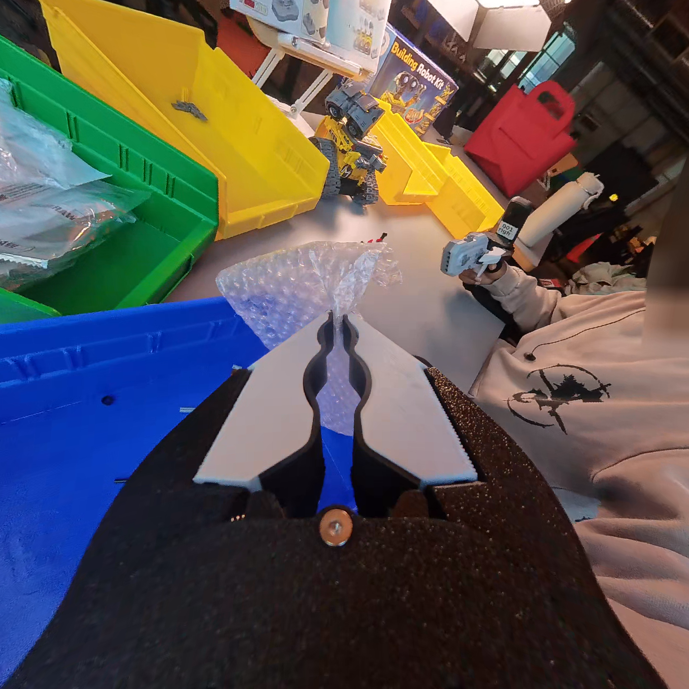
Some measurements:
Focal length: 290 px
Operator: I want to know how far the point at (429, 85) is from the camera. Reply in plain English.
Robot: Close to 81.7 centimetres.
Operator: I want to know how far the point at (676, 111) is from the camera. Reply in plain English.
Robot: Close to 419.6 centimetres.
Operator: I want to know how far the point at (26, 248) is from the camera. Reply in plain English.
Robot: Close to 20.5 centimetres.
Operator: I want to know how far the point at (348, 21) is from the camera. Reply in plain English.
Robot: Close to 51.7 centimetres.
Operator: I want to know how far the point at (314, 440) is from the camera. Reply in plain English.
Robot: Close to 7.2 centimetres.
